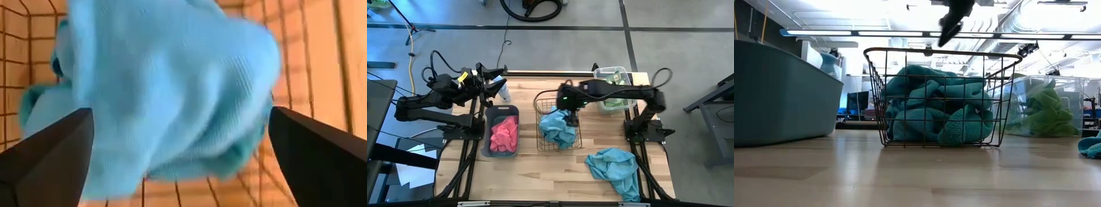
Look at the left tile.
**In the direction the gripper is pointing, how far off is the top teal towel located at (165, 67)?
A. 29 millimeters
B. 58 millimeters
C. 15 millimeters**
B. 58 millimeters

